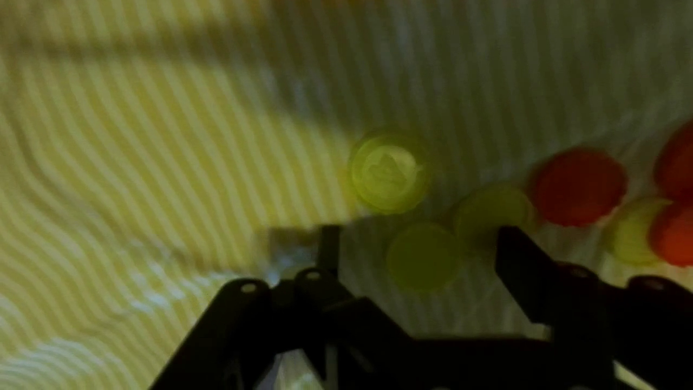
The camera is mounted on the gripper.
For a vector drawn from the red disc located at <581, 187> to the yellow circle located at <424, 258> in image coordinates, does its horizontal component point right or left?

left

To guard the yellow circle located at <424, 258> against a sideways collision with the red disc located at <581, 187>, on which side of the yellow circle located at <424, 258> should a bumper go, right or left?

right

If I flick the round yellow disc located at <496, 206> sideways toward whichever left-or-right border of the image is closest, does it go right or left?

right

